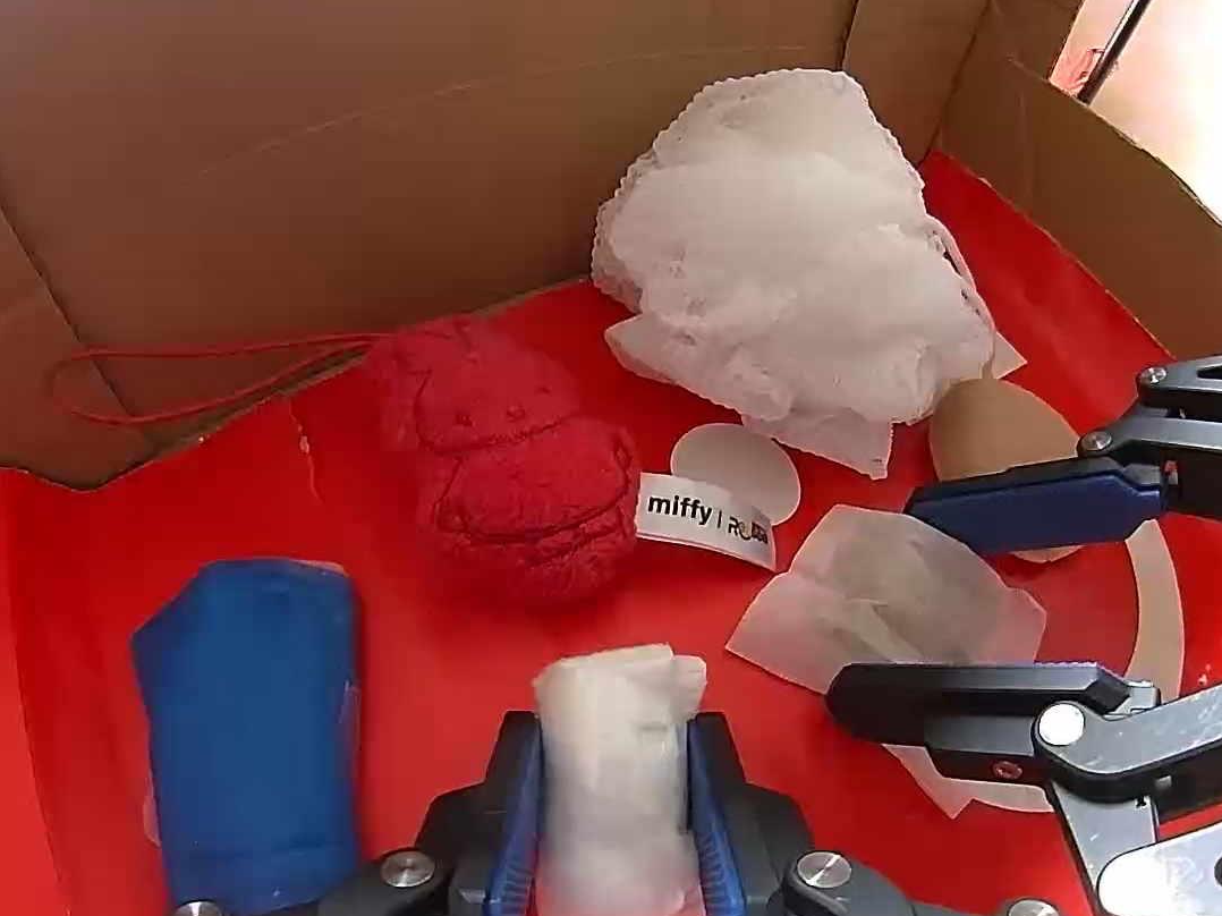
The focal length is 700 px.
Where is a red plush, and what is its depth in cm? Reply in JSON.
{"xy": [520, 471], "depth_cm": 12.7}
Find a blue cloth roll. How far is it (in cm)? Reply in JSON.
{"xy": [254, 731], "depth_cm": 11.3}
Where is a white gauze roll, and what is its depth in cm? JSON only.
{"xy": [617, 788], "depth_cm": 10.6}
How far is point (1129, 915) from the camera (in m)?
0.058
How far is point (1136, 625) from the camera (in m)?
0.150
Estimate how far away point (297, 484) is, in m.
0.152
